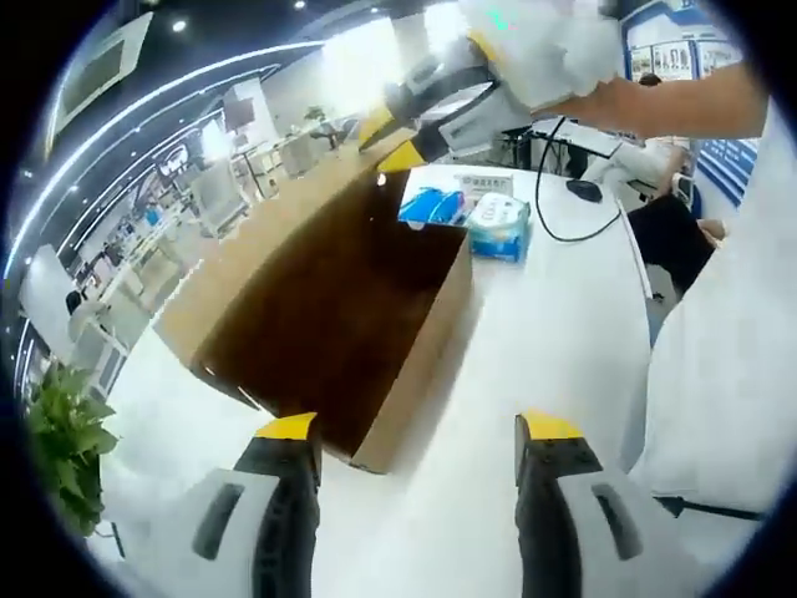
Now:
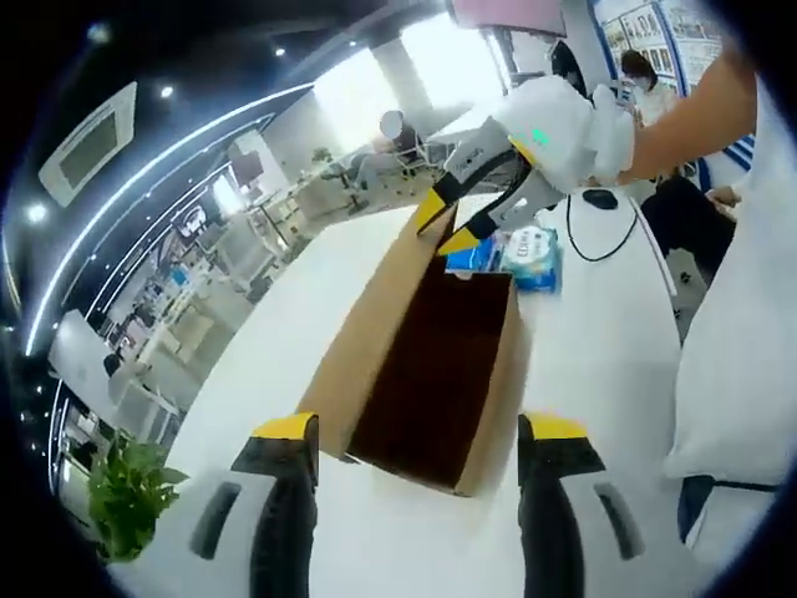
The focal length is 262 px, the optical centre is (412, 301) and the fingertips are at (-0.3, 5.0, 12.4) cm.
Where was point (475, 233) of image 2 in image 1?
[419, 149]
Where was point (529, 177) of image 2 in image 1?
[493, 93]
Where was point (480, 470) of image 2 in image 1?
[396, 444]
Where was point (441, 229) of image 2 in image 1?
[388, 151]
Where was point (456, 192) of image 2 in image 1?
[409, 106]
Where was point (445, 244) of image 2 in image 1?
[386, 160]
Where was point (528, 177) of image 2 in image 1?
[492, 95]
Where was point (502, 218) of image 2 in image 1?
[454, 136]
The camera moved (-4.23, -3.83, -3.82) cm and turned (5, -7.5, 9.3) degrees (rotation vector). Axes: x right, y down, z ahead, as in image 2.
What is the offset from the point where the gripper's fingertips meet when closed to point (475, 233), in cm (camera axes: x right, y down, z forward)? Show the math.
Same point in image 1: (419, 149)
Lens distortion: too large to triangulate
Estimated depth ≈ 21.5 cm
Right of the camera ≈ 5.4 cm
Down from the camera ≈ -5.8 cm
Offset = (right, down, depth) − fingertips = (5.4, -5.8, 21.5) − (-0.3, 5.0, 12.4) = (5.7, -10.8, 9.1) cm
Would closing now pinch that exact spot? no
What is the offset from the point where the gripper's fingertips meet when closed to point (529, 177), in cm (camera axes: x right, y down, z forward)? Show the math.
Same point in image 1: (493, 93)
Lens distortion: too large to triangulate
Estimated depth ≈ 17.0 cm
Right of the camera ≈ 9.0 cm
Down from the camera ≈ -9.5 cm
Offset = (right, down, depth) − fingertips = (9.0, -9.5, 17.0) − (-0.3, 5.0, 12.4) = (9.3, -14.5, 4.6) cm
Would closing now pinch that exact spot? no
